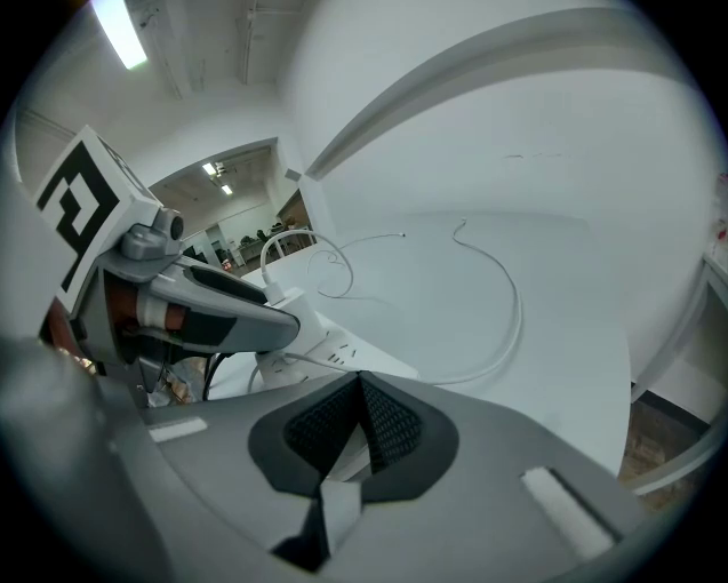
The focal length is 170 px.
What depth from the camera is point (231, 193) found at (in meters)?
4.098

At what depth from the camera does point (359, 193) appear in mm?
1528

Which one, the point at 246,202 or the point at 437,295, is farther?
the point at 246,202

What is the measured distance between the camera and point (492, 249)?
0.969ft

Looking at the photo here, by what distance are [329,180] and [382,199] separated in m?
1.017

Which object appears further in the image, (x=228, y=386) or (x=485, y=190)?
(x=485, y=190)

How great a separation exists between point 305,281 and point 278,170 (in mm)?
4496

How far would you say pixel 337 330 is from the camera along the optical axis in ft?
0.613

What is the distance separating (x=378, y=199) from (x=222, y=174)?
4829mm

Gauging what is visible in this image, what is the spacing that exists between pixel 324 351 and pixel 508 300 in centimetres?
21.9

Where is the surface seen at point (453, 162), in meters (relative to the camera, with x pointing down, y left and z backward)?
(-0.675, -0.466, -0.712)

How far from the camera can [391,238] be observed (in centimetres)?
55.5

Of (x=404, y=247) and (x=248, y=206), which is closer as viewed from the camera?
(x=404, y=247)

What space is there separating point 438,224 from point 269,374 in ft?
2.145

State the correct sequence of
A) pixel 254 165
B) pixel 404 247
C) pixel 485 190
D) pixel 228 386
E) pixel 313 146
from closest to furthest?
pixel 228 386, pixel 404 247, pixel 485 190, pixel 313 146, pixel 254 165

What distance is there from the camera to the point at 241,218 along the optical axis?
452.9 cm

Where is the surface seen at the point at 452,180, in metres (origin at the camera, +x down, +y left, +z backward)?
(-0.603, -0.475, -0.769)

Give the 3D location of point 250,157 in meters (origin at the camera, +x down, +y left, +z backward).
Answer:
(-3.410, 2.904, -3.237)

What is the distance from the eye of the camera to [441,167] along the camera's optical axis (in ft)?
2.547

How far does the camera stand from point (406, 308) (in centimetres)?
22.0

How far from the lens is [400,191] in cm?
111.2

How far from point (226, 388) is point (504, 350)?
0.302 meters

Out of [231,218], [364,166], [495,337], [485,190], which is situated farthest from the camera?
[231,218]
